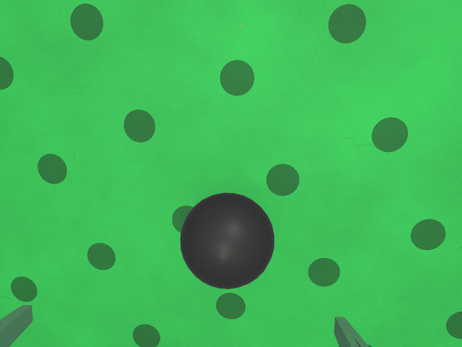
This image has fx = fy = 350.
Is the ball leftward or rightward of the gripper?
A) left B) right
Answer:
B) right
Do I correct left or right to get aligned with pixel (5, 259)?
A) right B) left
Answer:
B) left
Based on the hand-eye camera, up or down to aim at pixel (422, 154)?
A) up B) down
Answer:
A) up
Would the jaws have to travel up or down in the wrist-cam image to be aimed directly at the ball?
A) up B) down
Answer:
A) up
